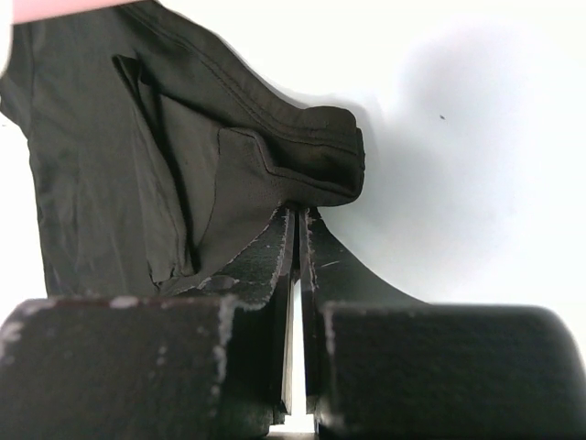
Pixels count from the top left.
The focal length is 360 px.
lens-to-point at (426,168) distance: 5.2 inches.
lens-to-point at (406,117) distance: 5.2 inches.
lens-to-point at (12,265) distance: 19.7 inches.
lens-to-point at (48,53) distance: 12.0 inches.
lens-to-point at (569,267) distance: 4.5 inches.
